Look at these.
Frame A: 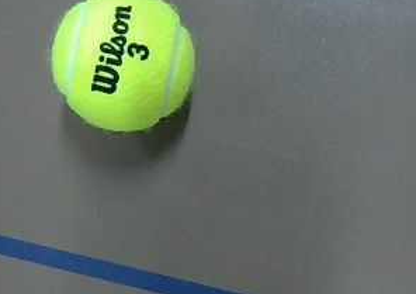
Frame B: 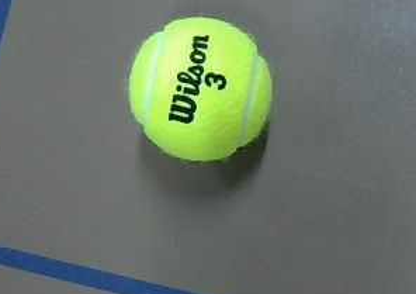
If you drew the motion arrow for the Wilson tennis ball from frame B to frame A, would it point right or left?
left

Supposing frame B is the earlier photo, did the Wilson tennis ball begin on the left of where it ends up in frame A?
no

